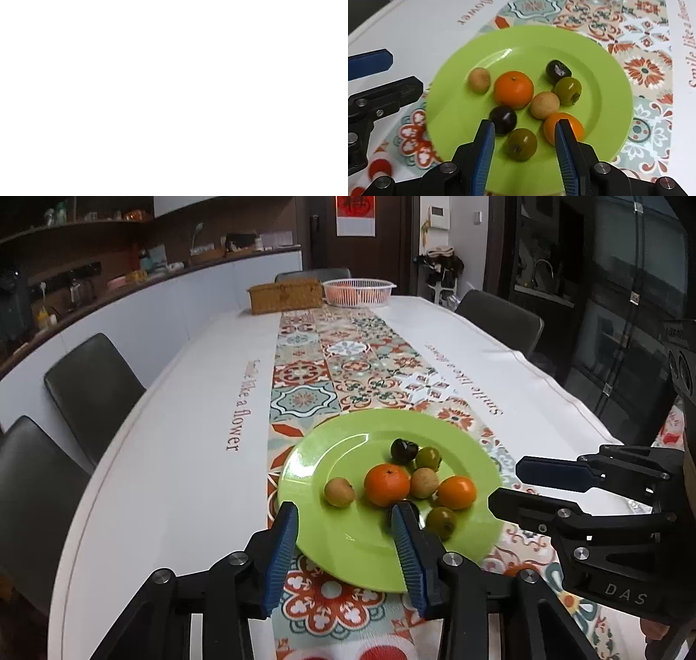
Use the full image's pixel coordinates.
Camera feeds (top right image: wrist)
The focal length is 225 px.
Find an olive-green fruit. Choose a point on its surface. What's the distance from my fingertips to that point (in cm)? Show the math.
Where the fingertips would meet: at (526, 126), depth ~ 12.9 cm
Olive-green fruit: at (520, 144), depth ~ 17.9 cm
Forward = object depth - fingertip depth = 17.9 - 12.9 = 5.0 cm
Right of the fingertips ~ -0.5 cm
Down from the fingertips ~ 3.0 cm
Distance = sqrt(forward**2 + right**2 + down**2) = sqrt(5.0**2 + (-0.5)**2 + 3.0**2) = 5.9 cm
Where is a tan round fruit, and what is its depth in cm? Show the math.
Position in the image: (479, 80)
Edges: (476, 93), (481, 67)
Apparent size = sqrt((481 - 476)**2 + (93 - 67)**2) = 26 px
Actual size ~ 2.9 cm
Distance from the camera = focal length * actual size / apparent size = 225 * 2.9 / 26 = 25.1 cm
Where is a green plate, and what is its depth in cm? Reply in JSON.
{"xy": [456, 116], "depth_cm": 22.2}
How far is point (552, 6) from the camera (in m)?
0.386
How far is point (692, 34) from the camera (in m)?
0.314
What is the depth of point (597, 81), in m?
0.243
